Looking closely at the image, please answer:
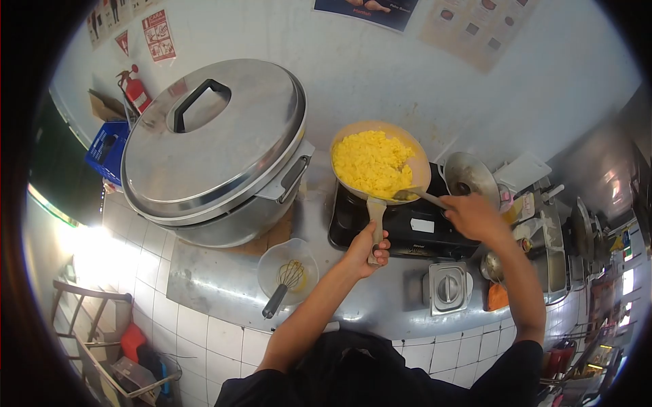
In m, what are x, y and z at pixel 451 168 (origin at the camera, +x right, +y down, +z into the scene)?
(0.382, -0.126, 0.709)

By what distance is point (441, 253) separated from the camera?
691mm

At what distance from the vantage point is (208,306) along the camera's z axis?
507mm

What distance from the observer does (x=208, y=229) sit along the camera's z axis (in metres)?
0.502

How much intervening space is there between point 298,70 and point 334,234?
2.152 ft

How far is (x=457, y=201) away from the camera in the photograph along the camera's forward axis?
0.353 m

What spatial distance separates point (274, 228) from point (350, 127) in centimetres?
41.6

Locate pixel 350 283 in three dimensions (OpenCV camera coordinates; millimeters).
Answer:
(3, 154, 375)

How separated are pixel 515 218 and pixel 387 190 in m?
0.664

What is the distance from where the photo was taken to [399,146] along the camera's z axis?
26.36 inches

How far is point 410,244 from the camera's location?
0.663m

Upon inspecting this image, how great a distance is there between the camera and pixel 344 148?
616mm

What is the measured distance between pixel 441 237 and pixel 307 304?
507mm

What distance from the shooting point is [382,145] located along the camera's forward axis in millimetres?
667

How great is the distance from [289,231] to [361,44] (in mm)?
709

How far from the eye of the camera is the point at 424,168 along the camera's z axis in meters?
0.627

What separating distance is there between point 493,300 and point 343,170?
824 millimetres

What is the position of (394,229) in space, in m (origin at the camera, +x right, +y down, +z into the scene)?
(0.150, 0.092, 0.678)
